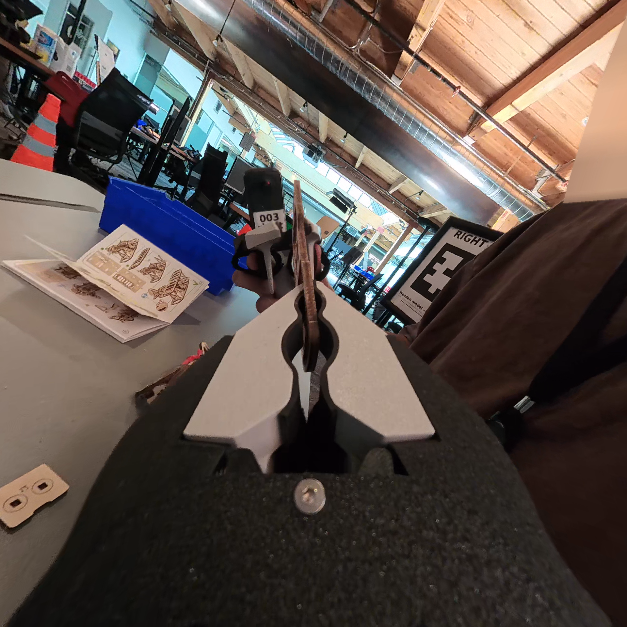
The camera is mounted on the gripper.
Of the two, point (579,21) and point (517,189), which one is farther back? Point (517,189).
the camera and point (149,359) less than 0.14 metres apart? No.
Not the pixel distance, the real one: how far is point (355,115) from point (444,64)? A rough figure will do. 1.1 metres.
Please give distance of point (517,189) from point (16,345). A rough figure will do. 4.6 metres.
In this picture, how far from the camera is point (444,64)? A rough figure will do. 3.2 metres.
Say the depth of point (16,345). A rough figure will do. 0.2 metres.
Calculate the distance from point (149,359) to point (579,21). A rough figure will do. 3.9 metres.
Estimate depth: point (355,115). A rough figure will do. 3.7 metres.
